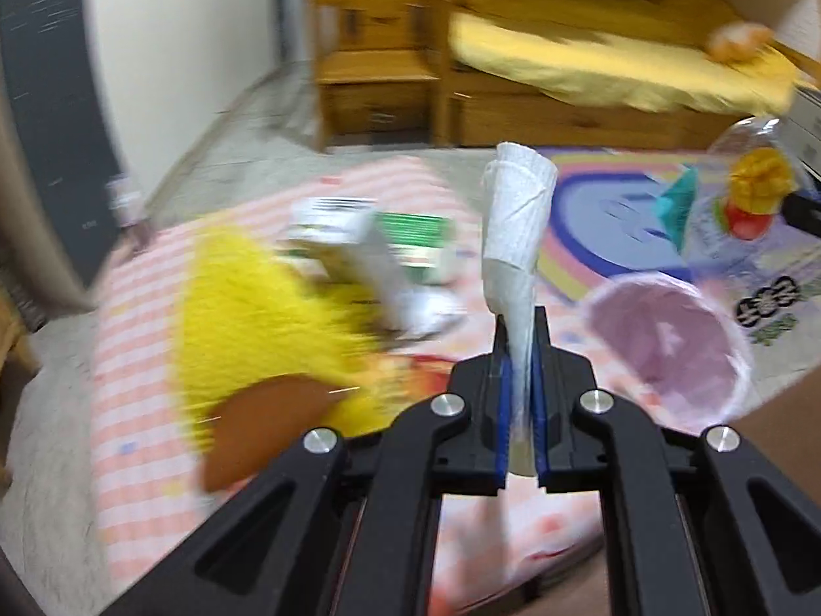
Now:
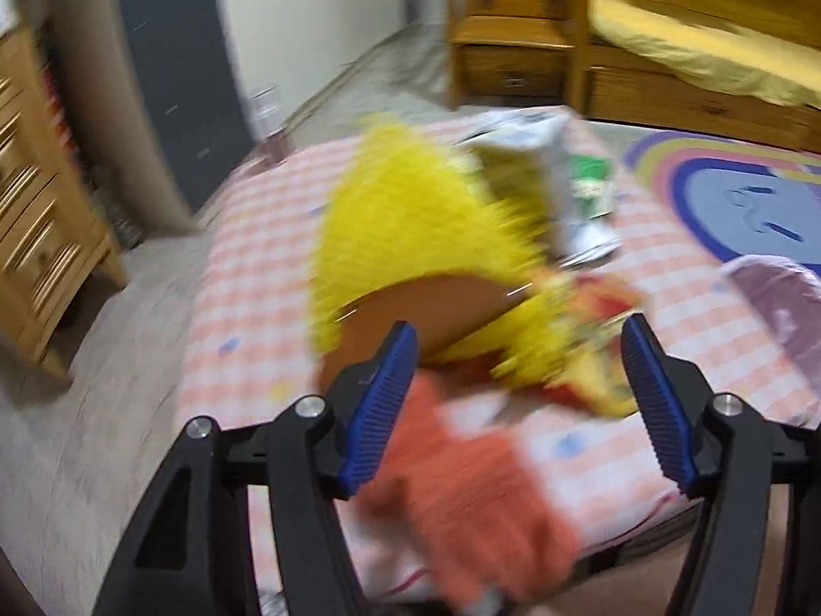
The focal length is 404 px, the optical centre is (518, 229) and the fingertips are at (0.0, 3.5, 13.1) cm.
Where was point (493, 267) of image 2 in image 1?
[320, 366]
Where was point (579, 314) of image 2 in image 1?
[415, 395]
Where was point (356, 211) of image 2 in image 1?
[200, 320]
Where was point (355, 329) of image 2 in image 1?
[222, 430]
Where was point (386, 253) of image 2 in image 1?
[232, 359]
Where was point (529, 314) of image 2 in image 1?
[359, 405]
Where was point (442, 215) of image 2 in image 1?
[272, 320]
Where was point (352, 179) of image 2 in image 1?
[193, 287]
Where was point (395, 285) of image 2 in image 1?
[245, 389]
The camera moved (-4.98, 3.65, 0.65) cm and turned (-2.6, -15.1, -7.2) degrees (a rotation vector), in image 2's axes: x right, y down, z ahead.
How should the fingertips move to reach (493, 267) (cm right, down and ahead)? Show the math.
In image 1: (320, 366)
Lens distortion: too large to triangulate
Depth ≈ 22.0 cm
Right of the camera = (x - centre x) × depth / focal length = (493 - 518) × 22.0 / 404 = -1.4 cm
Down from the camera = (y - centre y) × depth / focal length = (267 - 229) × 22.0 / 404 = 2.1 cm
Offset = (right, down, depth) - fingertips = (-1.4, 2.1, 22.0) - (0.0, 3.5, 13.1) = (-1.4, -1.4, 8.9) cm
Would closing now pinch that exact spot? no
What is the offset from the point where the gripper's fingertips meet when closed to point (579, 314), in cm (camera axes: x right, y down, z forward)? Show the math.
In image 1: (415, 395)
Lens distortion: too large to triangulate
Depth ≈ 24.2 cm
Right of the camera ≈ 3.8 cm
Down from the camera ≈ 5.2 cm
Offset = (right, down, depth) - fingertips = (3.8, 5.2, 24.2) - (0.0, 3.5, 13.1) = (3.8, 1.7, 11.1) cm
Would closing now pinch that exact spot? no
